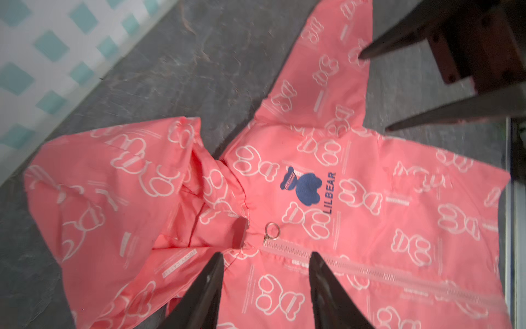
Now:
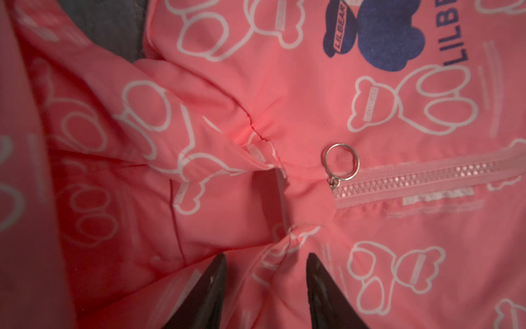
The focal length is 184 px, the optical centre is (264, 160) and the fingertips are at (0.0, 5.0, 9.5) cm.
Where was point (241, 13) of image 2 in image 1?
[256, 165]
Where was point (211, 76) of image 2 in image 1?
[239, 178]
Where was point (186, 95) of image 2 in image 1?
[229, 181]
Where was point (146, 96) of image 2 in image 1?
[217, 175]
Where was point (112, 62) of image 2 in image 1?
[210, 159]
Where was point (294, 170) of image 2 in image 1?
[253, 224]
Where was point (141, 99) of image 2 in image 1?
[214, 175]
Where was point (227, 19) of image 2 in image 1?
[251, 165]
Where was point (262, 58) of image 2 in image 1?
[257, 181]
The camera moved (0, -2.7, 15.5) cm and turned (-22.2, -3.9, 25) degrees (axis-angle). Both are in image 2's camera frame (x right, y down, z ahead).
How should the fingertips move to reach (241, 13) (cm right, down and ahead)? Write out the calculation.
Same point in image 1: (256, 165)
Lens distortion: small, but non-square pixels can throw off triangulation
Depth by eye: about 9.0 cm
Right of the camera: about -1.1 cm
Down from the camera: about -6.8 cm
From the fingertips = (right, down, depth) - fingertips = (-1.1, -6.8, 9.0) - (0.0, 5.0, 9.5) = (-1.1, -11.8, -0.5) cm
Is that point where the fingertips would close? no
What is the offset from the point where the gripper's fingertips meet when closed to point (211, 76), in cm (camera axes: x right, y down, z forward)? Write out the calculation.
Same point in image 1: (239, 178)
Lens distortion: small, but non-square pixels can throw off triangulation
Depth by eye: about 9.2 cm
Right of the camera: about -2.7 cm
Down from the camera: about -3.9 cm
From the fingertips = (right, down, depth) - fingertips = (-2.7, -3.9, 9.2) - (0.0, 5.0, 9.5) = (-2.7, -8.9, -0.3) cm
Is that point where the fingertips would close? no
